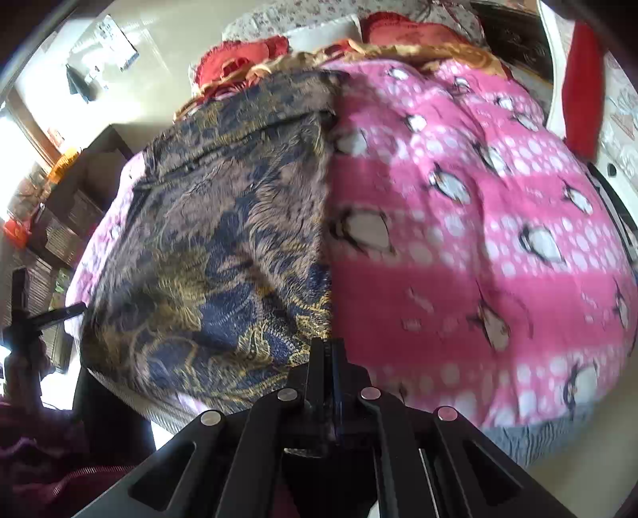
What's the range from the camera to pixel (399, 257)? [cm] 17.9 centimetres
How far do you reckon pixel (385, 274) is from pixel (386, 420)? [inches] 4.7 inches
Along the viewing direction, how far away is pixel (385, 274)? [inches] 6.8 inches
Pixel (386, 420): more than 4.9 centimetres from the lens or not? yes
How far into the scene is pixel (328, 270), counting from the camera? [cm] 17.1 centimetres
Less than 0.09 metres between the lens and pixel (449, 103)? no
